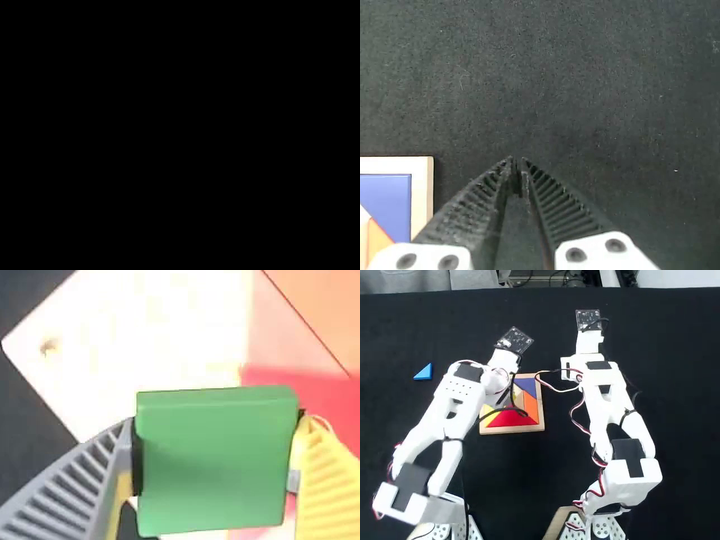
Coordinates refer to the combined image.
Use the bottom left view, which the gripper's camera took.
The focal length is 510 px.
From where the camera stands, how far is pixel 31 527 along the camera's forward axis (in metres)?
0.091

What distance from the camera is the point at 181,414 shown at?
4.55 inches

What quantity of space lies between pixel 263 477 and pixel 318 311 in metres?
0.064

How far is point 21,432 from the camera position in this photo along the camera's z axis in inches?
7.42

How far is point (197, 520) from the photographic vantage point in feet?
0.423

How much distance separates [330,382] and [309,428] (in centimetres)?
4.8

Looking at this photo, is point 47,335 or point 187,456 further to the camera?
point 47,335

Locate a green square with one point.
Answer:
(214,469)

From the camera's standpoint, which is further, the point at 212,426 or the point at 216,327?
the point at 216,327

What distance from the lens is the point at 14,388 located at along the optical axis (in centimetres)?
18.6

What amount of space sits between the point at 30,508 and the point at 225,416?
0.047m

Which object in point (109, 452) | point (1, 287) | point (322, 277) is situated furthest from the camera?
point (1, 287)

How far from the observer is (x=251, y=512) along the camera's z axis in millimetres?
130

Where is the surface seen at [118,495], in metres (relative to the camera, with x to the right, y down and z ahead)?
(-0.013, 0.019, 0.108)

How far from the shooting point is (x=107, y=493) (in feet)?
0.330

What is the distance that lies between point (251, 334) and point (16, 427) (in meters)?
0.092

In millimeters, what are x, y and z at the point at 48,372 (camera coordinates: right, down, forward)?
(-46, -11, 176)

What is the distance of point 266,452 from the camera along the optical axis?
4.84 inches

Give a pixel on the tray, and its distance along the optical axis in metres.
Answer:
(28, 343), 0.175 metres
